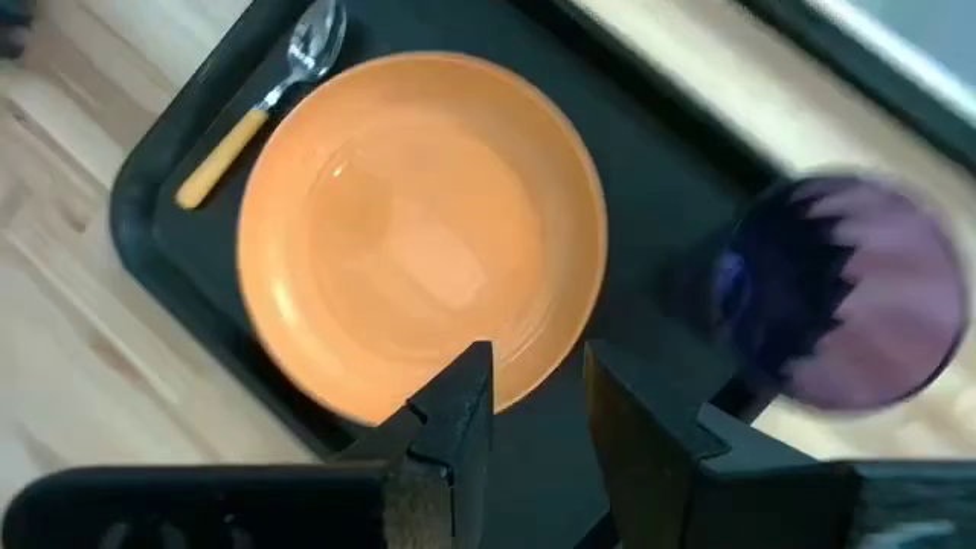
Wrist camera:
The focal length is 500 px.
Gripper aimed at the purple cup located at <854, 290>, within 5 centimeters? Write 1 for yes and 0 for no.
0
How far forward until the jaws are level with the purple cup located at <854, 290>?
approx. 3.5 inches
